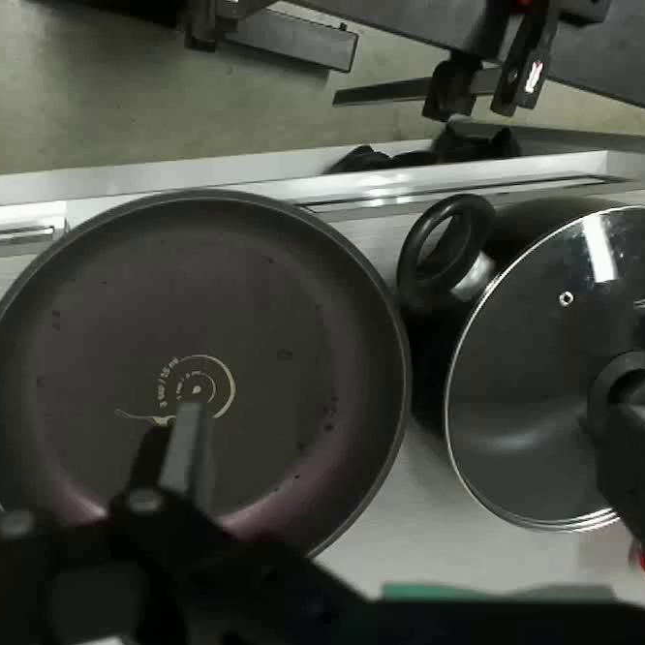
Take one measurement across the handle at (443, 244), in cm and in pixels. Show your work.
Real size ~ 9.1 cm
Opposite edges: (411, 309), (469, 194)
Size in pixels = sqrt((469 - 411)**2 + (309 - 194)**2) = 129 px
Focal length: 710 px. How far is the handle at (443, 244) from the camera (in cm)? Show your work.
Depth = focal length * real size / size in pixels = 710 * 9.1 / 129 = 50.1 cm
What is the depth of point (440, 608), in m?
0.095
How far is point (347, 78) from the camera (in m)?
1.528
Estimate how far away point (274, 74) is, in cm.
147.9
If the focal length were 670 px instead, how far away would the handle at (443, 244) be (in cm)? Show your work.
Depth = focal length * real size / size in pixels = 670 * 9.1 / 129 = 47.3 cm
